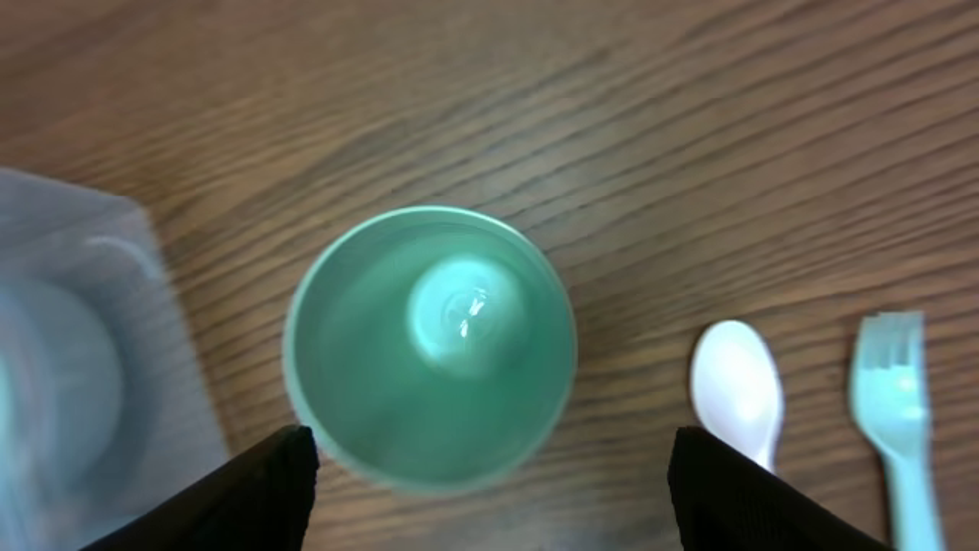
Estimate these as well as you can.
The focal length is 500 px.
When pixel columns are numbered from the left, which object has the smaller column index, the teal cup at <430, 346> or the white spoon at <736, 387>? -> The teal cup
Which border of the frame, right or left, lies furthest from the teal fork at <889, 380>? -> Left
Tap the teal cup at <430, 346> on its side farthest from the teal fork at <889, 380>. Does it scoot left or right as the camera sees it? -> Right
